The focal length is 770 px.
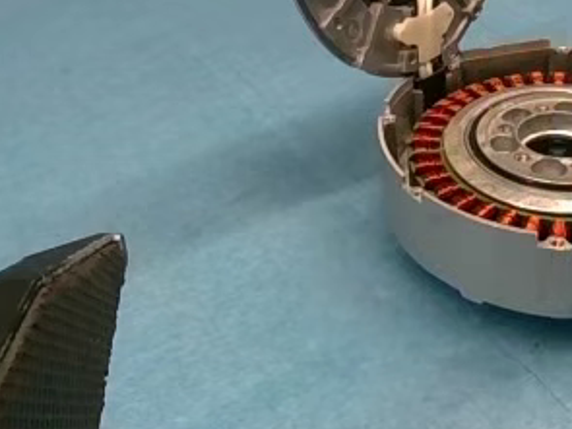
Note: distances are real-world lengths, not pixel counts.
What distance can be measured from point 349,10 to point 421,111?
38 millimetres

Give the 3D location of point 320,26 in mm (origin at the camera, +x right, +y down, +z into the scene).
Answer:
(8, -45, 180)

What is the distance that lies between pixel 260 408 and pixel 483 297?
5.3 cm

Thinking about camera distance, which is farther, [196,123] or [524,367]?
[196,123]

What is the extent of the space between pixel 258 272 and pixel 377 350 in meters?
0.040

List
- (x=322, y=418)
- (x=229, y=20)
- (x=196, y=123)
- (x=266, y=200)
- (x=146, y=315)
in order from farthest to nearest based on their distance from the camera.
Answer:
1. (x=229, y=20)
2. (x=196, y=123)
3. (x=266, y=200)
4. (x=146, y=315)
5. (x=322, y=418)

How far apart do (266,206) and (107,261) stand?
0.127m

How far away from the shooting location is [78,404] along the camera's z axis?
8.9cm

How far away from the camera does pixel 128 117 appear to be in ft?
0.894

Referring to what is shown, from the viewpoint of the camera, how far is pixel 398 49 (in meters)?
0.198

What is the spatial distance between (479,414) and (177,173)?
0.122 metres

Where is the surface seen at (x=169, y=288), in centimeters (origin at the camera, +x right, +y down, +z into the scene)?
(-3.0, 1.9, 20.1)

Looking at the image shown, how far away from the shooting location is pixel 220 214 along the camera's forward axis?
223mm

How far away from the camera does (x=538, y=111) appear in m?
0.192

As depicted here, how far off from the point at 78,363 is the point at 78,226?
5.65 inches

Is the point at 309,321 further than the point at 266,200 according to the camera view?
No

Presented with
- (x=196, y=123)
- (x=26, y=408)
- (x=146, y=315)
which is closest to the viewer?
(x=26, y=408)

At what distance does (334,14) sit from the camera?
0.180 metres

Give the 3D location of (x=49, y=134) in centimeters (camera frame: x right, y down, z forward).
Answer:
(-8.2, -2.8, 26.9)

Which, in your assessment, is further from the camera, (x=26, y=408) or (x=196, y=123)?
(x=196, y=123)

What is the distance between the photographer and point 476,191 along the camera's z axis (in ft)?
0.574

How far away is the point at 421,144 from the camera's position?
19.4 centimetres

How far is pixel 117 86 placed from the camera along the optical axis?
0.292 metres
